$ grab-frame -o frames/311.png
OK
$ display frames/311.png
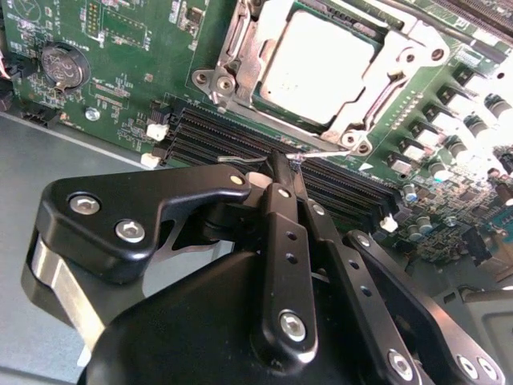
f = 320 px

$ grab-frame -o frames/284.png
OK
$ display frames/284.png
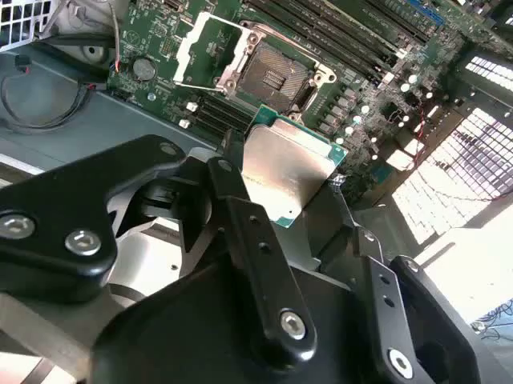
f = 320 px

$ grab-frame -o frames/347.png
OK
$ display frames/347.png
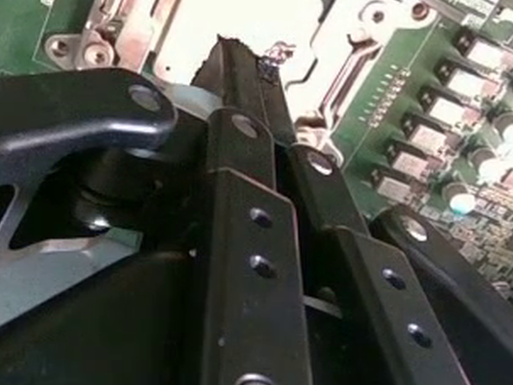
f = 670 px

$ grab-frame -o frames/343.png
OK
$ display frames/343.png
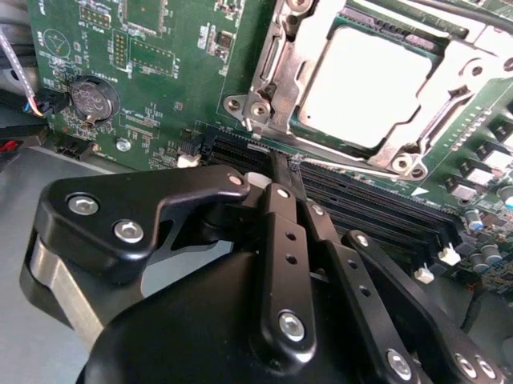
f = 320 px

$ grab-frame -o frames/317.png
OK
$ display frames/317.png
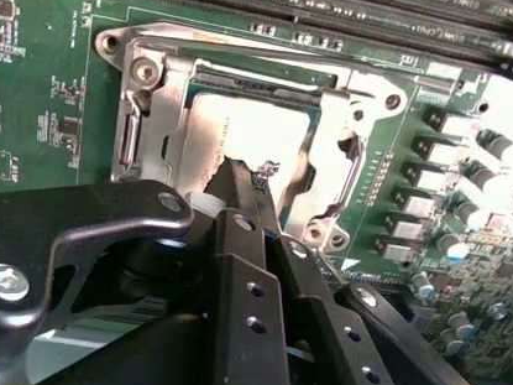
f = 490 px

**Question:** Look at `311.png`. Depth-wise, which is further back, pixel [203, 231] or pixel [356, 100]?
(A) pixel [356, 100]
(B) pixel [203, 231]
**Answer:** (A) pixel [356, 100]

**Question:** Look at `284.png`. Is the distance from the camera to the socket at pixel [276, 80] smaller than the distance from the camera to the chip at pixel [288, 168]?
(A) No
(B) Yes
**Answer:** (A) No

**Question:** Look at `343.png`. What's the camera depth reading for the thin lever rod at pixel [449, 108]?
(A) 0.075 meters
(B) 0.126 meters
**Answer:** (B) 0.126 meters

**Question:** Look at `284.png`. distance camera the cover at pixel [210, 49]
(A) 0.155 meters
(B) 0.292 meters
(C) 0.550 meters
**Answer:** (B) 0.292 meters

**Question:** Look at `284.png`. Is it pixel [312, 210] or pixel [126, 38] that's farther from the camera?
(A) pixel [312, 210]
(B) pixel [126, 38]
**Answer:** (B) pixel [126, 38]

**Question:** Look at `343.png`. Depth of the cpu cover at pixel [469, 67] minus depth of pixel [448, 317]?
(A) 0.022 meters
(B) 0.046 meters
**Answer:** (A) 0.022 meters

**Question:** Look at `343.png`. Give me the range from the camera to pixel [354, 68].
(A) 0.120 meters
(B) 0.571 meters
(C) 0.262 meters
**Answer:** (A) 0.120 meters

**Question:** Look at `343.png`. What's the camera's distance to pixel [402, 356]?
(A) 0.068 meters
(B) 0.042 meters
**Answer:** (A) 0.068 meters

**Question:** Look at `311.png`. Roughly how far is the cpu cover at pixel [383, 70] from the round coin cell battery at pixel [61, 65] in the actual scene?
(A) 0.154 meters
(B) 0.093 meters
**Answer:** (A) 0.154 meters

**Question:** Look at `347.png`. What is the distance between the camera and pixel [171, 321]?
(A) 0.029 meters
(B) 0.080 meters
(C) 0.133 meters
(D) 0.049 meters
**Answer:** (B) 0.080 meters

